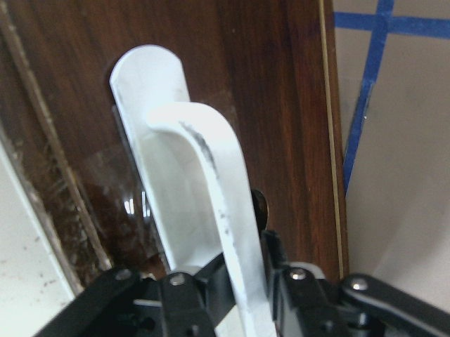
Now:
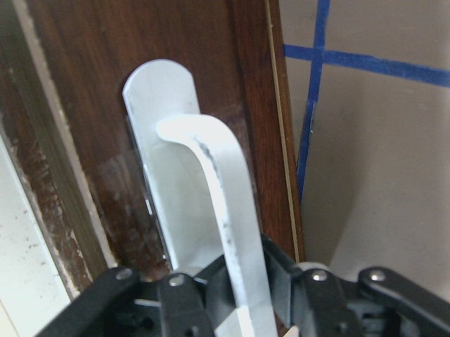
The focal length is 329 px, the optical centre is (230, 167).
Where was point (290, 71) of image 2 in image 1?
[341, 44]
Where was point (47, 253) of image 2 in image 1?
[68, 291]
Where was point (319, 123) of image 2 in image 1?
[377, 106]
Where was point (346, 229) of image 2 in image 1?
[404, 229]
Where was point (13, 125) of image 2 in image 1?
[15, 120]
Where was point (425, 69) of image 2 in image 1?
out of view
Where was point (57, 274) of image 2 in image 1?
hidden
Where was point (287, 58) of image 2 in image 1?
[337, 29]
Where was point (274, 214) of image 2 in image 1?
[320, 214]
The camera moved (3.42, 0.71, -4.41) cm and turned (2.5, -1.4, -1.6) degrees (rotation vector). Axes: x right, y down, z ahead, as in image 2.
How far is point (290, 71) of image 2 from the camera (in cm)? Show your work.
In image 1: (341, 44)
Lens distortion: small
Corrected for the turn = (341, 44) rotated by (-2.5, 1.4, 1.6) degrees = (351, 62)
Disparity in x = 351 - 290 = 61 px
Pixels from centre = 351 - 230 = 121 px
Depth = (focal length * move right - pixels from centre * move ahead) / disparity = (329 * 3.42 - 121 * (-4.41)) / 61 = (1125.18 - (-533.61)) / 61 = 1658.79 / 61 = 27.2 cm
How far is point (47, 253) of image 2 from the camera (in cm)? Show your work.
In image 1: (68, 291)
Lens distortion: small
Corrected for the turn = (68, 291) rotated by (-2.5, 1.4, 1.6) degrees = (72, 302)
Disparity in y = 302 - 253 = 49 px
Pixels from centre = 302 - 167 = 135 px
Depth = (focal length * move down - pixels from centre * move ahead) / disparity = (329 * 0.71 - 135 * (-4.41)) / 49 = (233.59 - (-595.35)) / 49 = 828.94 / 49 = 16.9 cm
